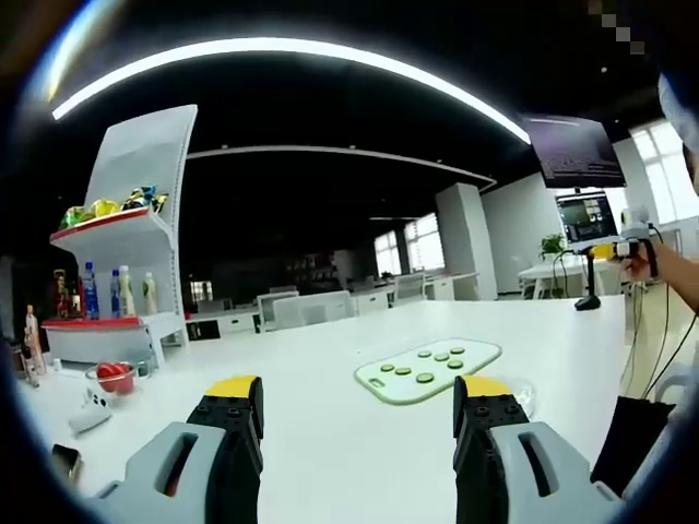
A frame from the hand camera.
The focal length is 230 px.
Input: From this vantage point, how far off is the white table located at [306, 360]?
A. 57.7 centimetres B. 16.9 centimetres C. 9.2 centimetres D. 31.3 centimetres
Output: A. 57.7 centimetres
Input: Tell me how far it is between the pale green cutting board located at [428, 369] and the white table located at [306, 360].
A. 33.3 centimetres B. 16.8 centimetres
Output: A. 33.3 centimetres
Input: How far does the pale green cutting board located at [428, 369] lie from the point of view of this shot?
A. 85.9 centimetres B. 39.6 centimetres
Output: B. 39.6 centimetres
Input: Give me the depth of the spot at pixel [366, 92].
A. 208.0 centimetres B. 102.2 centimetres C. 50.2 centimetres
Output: A. 208.0 centimetres
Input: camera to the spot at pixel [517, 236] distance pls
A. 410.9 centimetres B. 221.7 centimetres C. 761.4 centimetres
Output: A. 410.9 centimetres
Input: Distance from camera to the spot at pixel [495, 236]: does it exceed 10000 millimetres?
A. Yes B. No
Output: B. No
